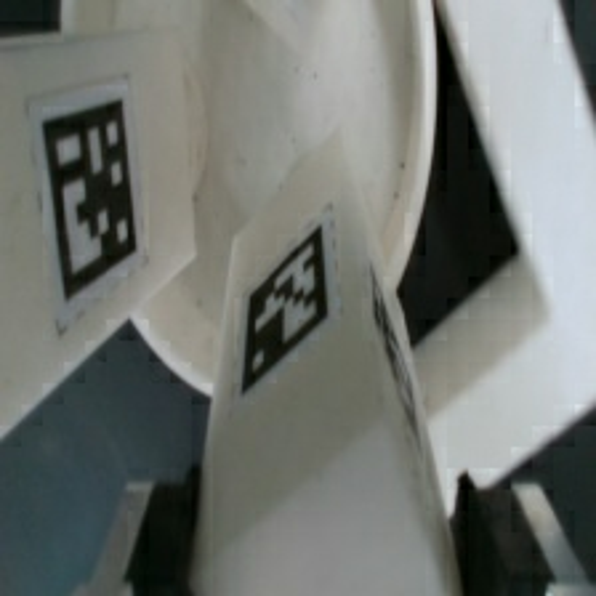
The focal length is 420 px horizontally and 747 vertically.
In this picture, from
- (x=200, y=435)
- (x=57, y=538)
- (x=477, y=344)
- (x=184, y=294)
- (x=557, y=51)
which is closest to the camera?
(x=557, y=51)

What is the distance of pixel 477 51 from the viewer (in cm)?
10.2

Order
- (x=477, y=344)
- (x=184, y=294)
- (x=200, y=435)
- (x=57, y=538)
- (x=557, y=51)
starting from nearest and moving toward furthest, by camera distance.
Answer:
1. (x=557, y=51)
2. (x=477, y=344)
3. (x=184, y=294)
4. (x=200, y=435)
5. (x=57, y=538)

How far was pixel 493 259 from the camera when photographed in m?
0.139

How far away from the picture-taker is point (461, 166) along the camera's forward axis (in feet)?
0.439

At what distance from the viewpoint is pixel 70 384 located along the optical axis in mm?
184

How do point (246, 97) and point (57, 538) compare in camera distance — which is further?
point (57, 538)

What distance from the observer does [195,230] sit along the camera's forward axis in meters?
0.152

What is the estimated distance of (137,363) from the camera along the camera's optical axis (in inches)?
6.90

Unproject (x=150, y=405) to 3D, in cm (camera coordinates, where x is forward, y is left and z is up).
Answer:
(17.9, 6.5, -2.7)

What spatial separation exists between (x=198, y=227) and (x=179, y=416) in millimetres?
51

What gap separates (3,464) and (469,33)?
0.224 m

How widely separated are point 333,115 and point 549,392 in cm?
7.8

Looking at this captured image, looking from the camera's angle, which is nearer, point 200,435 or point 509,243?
point 509,243

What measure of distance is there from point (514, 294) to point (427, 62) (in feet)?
0.159

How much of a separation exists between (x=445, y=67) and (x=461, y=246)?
0.109 feet

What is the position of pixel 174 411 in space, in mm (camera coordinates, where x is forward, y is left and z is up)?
(177, 54, -28)

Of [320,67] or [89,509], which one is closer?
[320,67]

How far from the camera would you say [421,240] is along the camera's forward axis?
0.141m

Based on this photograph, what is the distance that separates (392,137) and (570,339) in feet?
0.193

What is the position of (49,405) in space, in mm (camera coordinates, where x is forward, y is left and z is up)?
(189, 113, -28)

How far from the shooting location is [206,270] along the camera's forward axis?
0.155 m

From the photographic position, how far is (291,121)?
0.139 m
